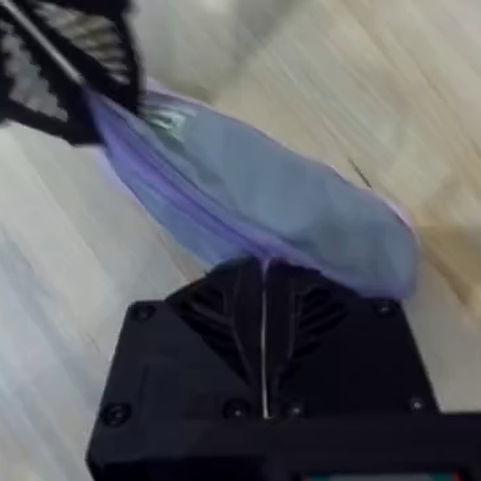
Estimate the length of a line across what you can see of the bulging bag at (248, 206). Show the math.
Real size ≈ 17.6 cm
Endpoints: (99, 129), (410, 290)
Size in the image = sqrt((410 - 99)^2 + (290 - 129)^2) = 350 px
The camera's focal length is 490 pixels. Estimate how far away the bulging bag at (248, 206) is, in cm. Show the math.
Depth = focal length * real size / size in the image = 490 * 17.6 / 350 = 24.6 cm
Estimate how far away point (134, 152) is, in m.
0.24
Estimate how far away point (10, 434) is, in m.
0.36
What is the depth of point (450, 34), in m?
0.30
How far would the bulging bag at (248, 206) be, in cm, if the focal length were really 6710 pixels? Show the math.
Depth = focal length * real size / size in the image = 6710 * 17.6 / 350 = 337.4 cm
